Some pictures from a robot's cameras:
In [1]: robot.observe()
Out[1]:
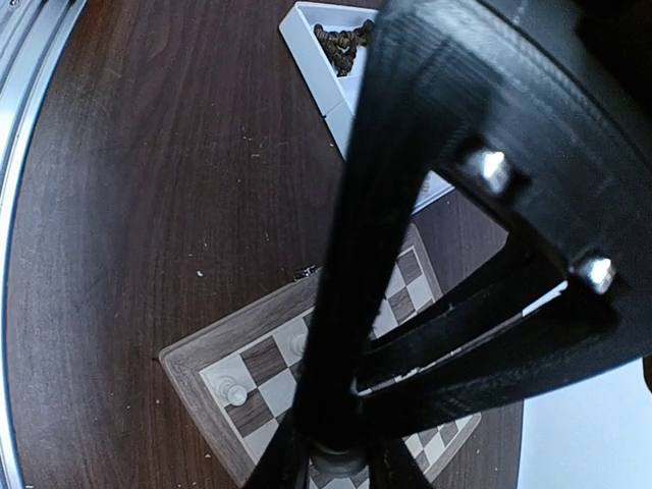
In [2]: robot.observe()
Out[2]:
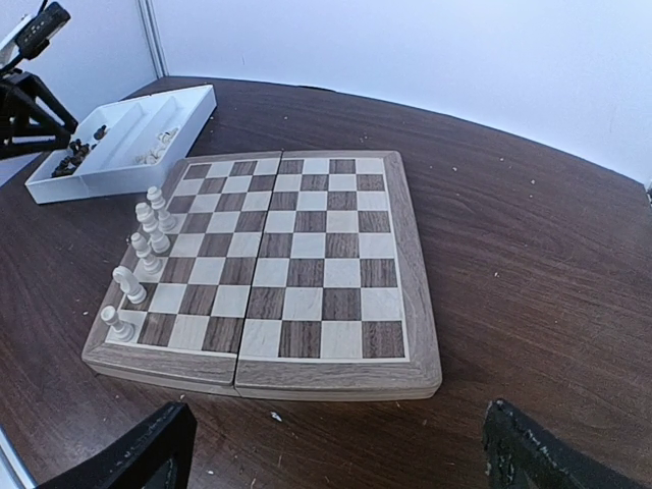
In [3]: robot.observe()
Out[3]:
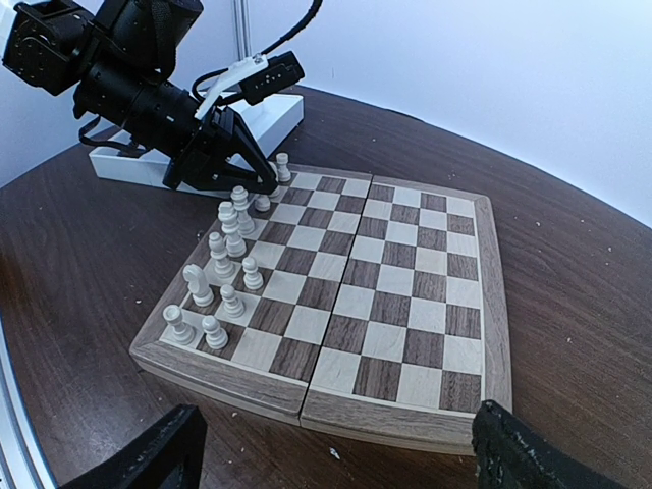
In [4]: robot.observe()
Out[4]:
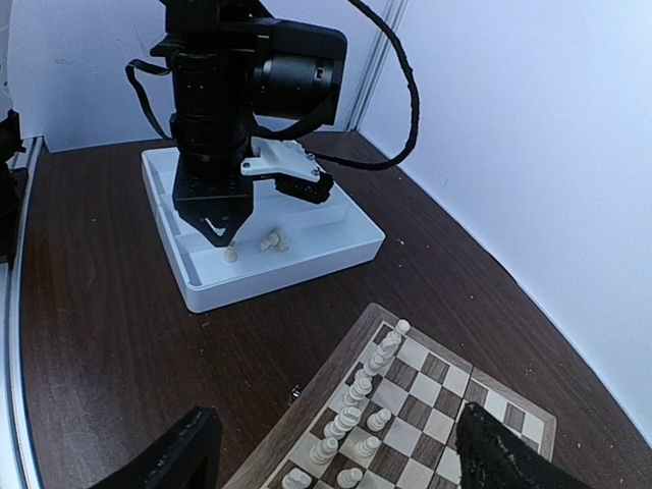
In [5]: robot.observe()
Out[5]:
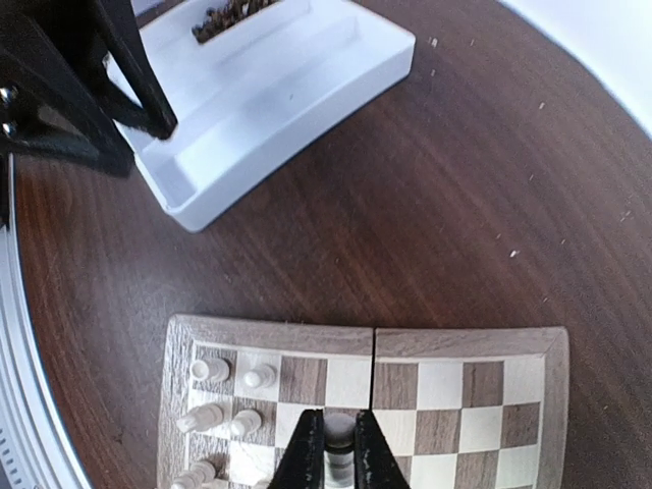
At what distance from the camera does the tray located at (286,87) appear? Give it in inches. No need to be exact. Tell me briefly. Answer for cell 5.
Roughly 12 inches from the viewpoint.
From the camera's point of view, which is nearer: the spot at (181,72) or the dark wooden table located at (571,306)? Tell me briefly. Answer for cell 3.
Going with the dark wooden table located at (571,306).
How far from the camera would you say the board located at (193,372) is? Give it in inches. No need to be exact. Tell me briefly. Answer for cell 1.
Maybe 9 inches.
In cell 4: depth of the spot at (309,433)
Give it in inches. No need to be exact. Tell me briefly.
10 inches or so.
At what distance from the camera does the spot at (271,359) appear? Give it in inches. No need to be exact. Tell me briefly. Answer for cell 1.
Estimated at 10 inches.
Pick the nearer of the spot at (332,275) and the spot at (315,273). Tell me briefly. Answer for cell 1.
Closer: the spot at (332,275)
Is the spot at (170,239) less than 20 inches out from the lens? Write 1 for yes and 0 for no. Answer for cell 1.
1
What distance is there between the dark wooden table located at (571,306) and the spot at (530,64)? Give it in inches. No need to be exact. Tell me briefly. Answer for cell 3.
My estimate is 15 inches.
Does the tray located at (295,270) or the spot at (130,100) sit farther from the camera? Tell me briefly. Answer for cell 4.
It would be the spot at (130,100).
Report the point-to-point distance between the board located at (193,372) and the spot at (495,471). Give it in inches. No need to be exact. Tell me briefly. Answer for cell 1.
It comes to 21 inches.
